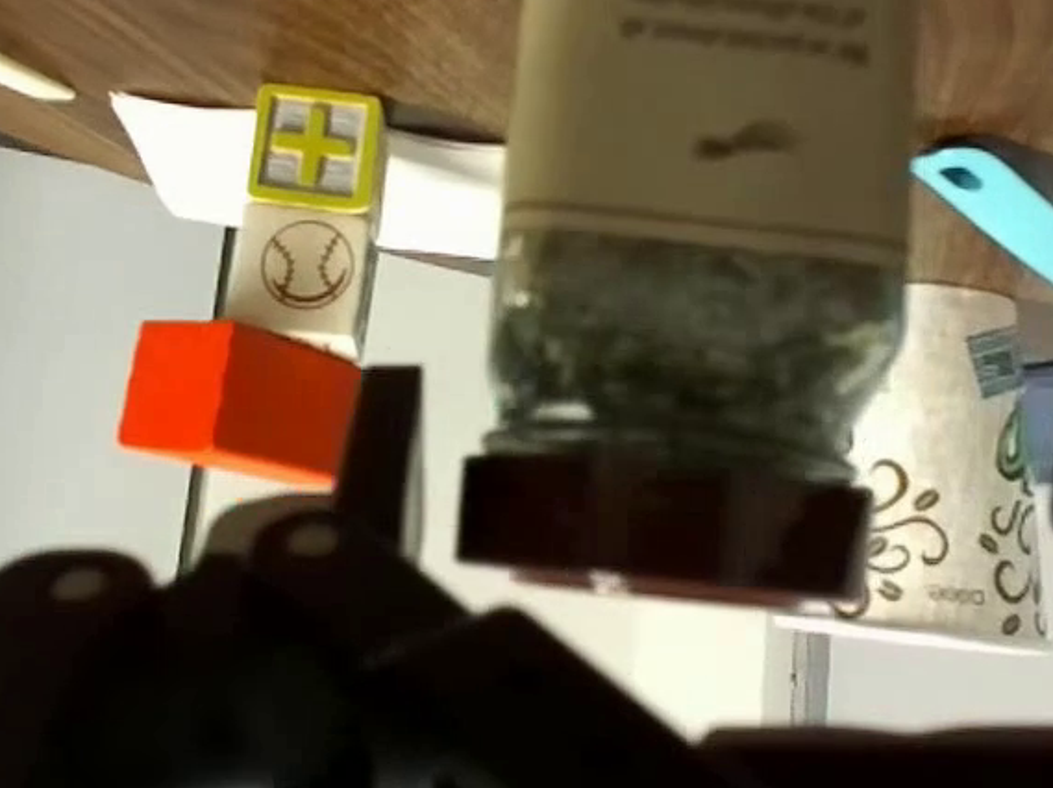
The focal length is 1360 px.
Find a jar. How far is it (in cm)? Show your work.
Pixel: (713, 87)
Opposite edges: (520, 29), (911, 64)
Size in the image = sqrt((911 - 520)^2 + (64 - 29)^2) = 393 px
Actual size ≈ 4.0 cm
Depth = focal length * actual size / size in the image = 1360 * 4.0 / 393 = 13.8 cm
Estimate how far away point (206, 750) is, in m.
0.12
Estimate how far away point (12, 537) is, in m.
1.62
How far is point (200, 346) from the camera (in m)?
0.29
